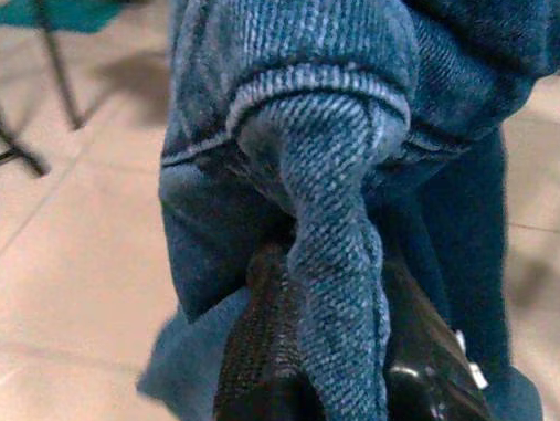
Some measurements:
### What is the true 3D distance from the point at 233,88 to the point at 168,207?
5.6cm

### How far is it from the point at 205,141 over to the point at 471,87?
4.8cm

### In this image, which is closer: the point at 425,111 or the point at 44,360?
the point at 425,111

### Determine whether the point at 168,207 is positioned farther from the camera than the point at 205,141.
yes

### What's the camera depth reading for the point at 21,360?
83.4cm

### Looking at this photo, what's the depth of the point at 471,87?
7.3cm

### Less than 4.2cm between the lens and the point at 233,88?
no

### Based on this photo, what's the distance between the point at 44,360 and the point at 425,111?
93.8cm

